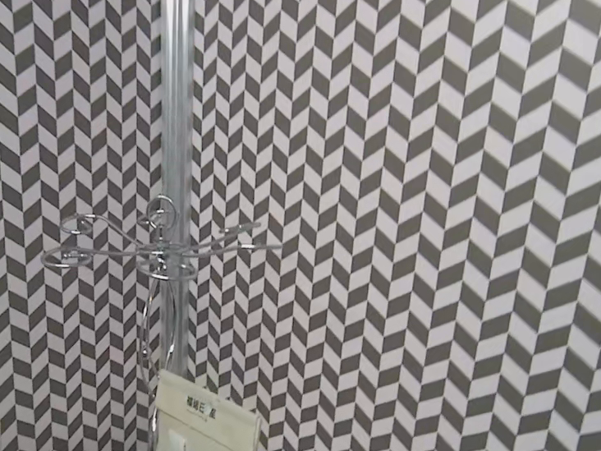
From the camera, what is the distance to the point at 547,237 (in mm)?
548

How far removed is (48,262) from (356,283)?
0.362 metres

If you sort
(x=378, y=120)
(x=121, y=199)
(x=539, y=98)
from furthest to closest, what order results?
(x=121, y=199)
(x=378, y=120)
(x=539, y=98)

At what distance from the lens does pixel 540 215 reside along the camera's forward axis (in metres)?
0.549

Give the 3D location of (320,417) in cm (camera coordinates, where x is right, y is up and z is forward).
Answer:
(2.2, -21.8, 67.4)

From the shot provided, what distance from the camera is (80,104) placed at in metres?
0.644

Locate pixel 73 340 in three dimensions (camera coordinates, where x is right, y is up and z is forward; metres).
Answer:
(-0.296, -0.141, 0.672)

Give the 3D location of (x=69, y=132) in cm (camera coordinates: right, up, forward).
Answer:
(-27.7, 10.6, 63.6)

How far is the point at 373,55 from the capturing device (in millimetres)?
608

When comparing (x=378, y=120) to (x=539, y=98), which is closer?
(x=539, y=98)

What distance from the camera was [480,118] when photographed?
56.6 centimetres

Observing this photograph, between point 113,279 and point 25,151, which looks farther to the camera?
point 113,279

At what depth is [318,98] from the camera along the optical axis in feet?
2.114

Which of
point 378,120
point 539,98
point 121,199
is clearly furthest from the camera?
point 121,199

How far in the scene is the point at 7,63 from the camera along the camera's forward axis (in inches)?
21.94

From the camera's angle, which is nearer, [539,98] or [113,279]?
[539,98]

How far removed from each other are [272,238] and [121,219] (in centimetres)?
20.6

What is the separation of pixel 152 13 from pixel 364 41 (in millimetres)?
285

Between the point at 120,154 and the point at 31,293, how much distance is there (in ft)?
0.682

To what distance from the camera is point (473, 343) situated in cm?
58.4

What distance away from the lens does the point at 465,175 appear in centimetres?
57.7

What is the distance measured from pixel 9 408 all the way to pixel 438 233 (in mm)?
519

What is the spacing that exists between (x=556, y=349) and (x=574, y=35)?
0.793 ft
